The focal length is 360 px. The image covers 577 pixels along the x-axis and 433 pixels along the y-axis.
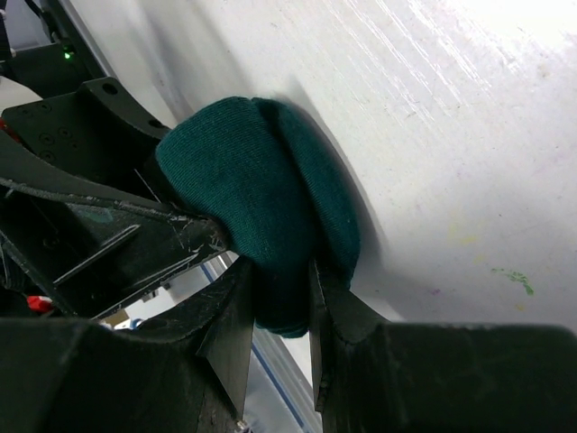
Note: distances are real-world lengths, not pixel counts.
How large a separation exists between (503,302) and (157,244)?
0.390 feet

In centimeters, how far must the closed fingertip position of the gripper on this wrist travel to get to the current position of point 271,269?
2.0

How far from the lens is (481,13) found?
0.228 feet

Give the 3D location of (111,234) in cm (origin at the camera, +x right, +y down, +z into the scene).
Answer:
(-7.5, 0.8, 14.4)

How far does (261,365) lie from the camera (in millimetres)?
343

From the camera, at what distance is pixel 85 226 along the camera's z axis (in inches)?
5.79

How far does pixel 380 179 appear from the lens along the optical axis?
113 millimetres

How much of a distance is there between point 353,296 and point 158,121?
0.507 ft

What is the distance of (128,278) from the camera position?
154mm

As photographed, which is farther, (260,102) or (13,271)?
(13,271)

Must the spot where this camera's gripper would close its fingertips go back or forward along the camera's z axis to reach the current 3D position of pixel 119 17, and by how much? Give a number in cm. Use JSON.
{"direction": "forward", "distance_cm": 8.7}

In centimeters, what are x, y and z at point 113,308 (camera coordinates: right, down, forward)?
(-7.9, 4.0, 15.3)

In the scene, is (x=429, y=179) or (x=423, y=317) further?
(x=423, y=317)

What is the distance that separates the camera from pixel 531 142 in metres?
0.073

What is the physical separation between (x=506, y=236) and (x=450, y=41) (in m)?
0.048

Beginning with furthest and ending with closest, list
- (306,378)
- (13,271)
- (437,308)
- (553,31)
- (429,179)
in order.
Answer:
(306,378) → (13,271) → (437,308) → (429,179) → (553,31)

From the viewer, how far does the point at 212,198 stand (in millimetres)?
128

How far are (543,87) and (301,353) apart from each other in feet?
0.743

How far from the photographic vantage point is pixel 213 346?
7.1 cm

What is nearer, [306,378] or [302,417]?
[306,378]

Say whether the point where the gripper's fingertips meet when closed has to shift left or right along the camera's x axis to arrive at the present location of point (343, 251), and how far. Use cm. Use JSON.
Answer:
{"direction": "right", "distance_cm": 2.3}

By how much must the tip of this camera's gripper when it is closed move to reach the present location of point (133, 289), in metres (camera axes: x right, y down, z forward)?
(-0.065, 0.014, 0.004)

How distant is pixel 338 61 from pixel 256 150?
0.041m

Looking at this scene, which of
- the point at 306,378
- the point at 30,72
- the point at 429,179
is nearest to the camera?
the point at 429,179

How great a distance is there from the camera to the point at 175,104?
0.228m

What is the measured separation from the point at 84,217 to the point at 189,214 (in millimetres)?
50

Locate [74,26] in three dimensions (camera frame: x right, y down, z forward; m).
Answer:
(-0.216, -0.184, 0.343)
